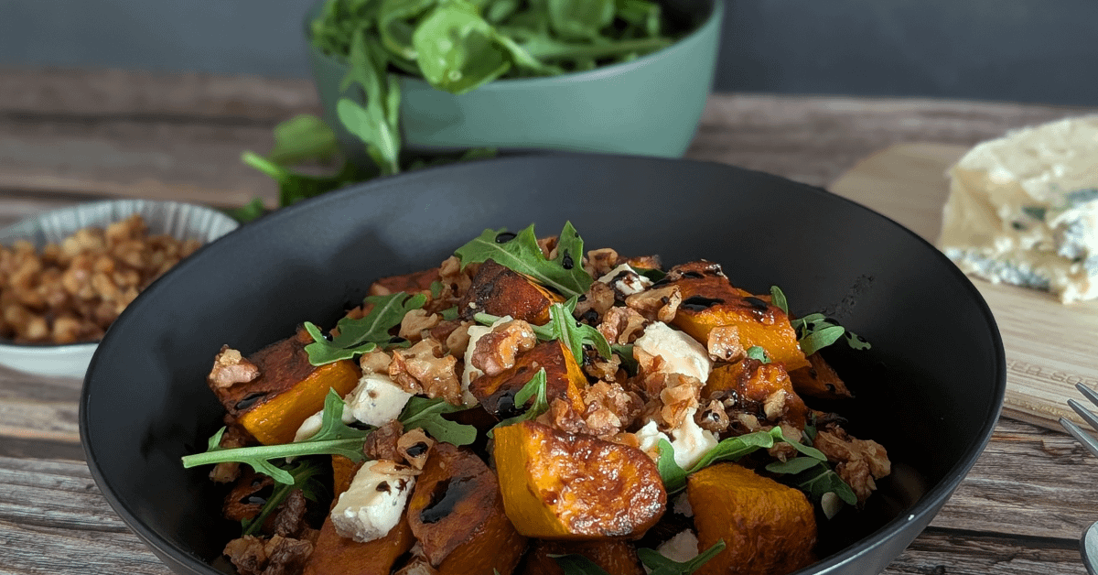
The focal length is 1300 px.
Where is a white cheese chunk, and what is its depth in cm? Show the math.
Location: (371, 504)
Endpoints: (339, 533), (410, 475)
Apparent size = √((410 − 339)² + (533 − 475)²) = 92 px
Physical size ≈ 2.4 cm
Depth = focal length × physical size / apparent size = 1300 × 2.4 / 92 = 33.9 cm
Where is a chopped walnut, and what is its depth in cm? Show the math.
Location: (855, 460)
Endpoints: (820, 430), (878, 478)
Apparent size = √((878 − 820)² + (478 − 430)²) = 75 px
Physical size ≈ 2.1 cm
Depth = focal length × physical size / apparent size = 1300 × 2.1 / 75 = 36.4 cm
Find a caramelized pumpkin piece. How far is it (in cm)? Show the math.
Location: (575, 485)
Endpoints: (496, 463), (663, 507)
Apparent size = √((663 − 496)² + (507 − 463)²) = 173 px
Physical size ≈ 4.2 cm
Depth = focal length × physical size / apparent size = 1300 × 4.2 / 173 = 31.6 cm
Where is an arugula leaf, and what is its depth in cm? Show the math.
Location: (309, 447)
Endpoints: (185, 466), (369, 431)
Apparent size = √((369 − 185)² + (466 − 431)²) = 187 px
Physical size ≈ 5.2 cm
Depth = focal length × physical size / apparent size = 1300 × 5.2 / 187 = 36.1 cm
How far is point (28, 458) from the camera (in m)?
0.45
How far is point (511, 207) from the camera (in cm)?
45.4
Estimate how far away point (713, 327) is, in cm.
37.4
